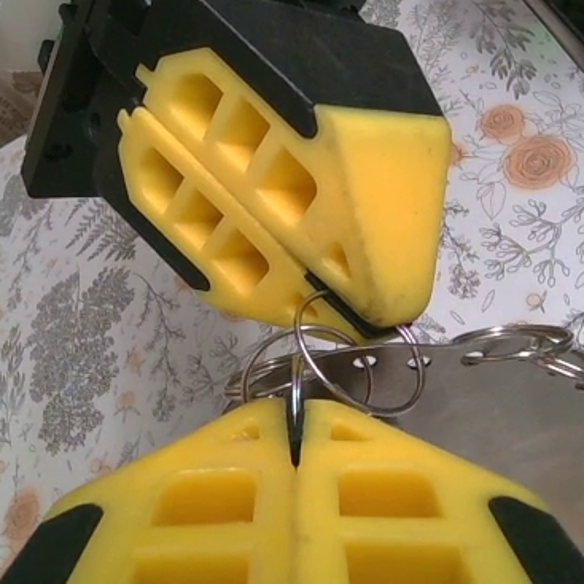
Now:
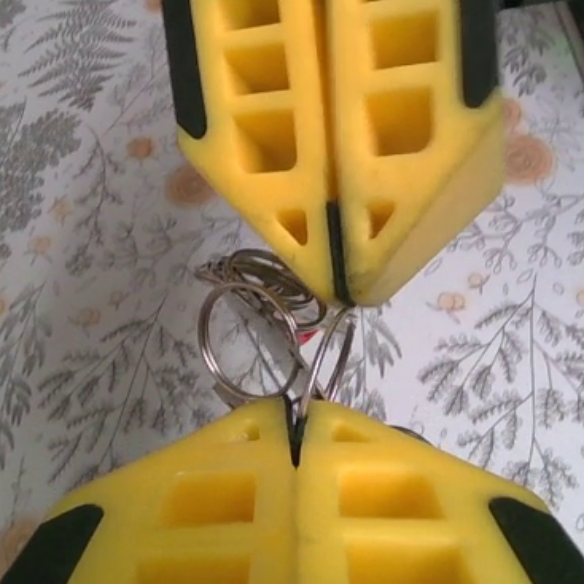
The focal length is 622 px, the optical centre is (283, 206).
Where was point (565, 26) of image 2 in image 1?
[539, 14]
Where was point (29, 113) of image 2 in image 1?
[84, 280]
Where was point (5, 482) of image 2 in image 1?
out of view
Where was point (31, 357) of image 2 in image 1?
hidden
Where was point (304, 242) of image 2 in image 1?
moved
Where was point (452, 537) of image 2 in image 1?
on the gripper
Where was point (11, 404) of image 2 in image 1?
hidden
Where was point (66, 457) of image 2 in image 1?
out of view
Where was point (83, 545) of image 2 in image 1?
on the gripper
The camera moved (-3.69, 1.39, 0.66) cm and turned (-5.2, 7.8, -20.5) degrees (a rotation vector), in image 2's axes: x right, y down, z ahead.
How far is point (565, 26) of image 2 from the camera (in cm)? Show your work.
Same point in image 1: (539, 14)
Lens distortion: small
Without the rotation = (539, 14) rotated by (5.2, -7.8, 20.5) degrees = (510, 49)
Disparity in x = 510 - 565 = -55 px
Pixels from centre = 510 - 283 = 227 px
Depth = (focal length * move right - pixels from centre * move ahead) / disparity = (622 * (-3.69) - 227 * 0.66) / (-55) = (-2295.18 - 149.82) / (-55) = -2445 / (-55) = 44.5 cm
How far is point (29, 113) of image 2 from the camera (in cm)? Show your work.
Same point in image 1: (84, 280)
Lens distortion: small
Without the rotation = (84, 280) rotated by (5.2, -7.8, 20.5) degrees = (-16, 133)
Disparity in x = -16 - 29 = -45 px
Pixels from centre = -16 - 283 = -299 px
Depth = (focal length * move right - pixels from centre * move ahead) / disparity = (622 * (-3.69) - (-299) * 0.66) / (-45) = (-2295.18 - (-197.34)) / (-45) = -2097.84 / (-45) = 46.6 cm
